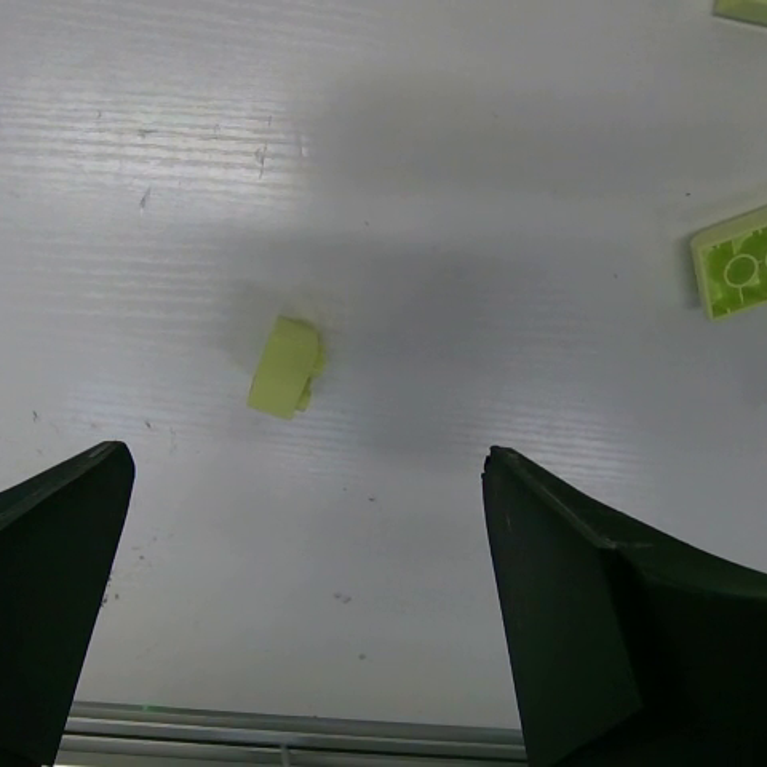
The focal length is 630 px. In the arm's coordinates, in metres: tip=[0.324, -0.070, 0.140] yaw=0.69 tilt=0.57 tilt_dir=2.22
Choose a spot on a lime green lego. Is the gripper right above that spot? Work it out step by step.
Lime green lego: pixel (758, 256)
Going straight down, the gripper lands at: (302, 352)
Offset right in the image ~ 0.177 m
Offset up in the image ~ 0.038 m
Image right, in the arm's axes = (cos(yaw), sin(yaw)) = (cos(0.69), sin(0.69)) = (0.771, 0.637)
Image up, in the arm's axes = (-sin(yaw), cos(yaw)) = (-0.637, 0.771)
Move = offset right * image right + offset up * image up = 0.177 * (0.771, 0.637) + 0.038 * (-0.637, 0.771) = (0.112, 0.142) m
Goal = tip + move = (0.324, -0.070) + (0.112, 0.142) = (0.436, 0.072) m
Length of the move = sqrt(0.112**2 + 0.142**2) = 0.181 m
Lined up (within 0.02 m)? 0.181 >= 0.02, so no
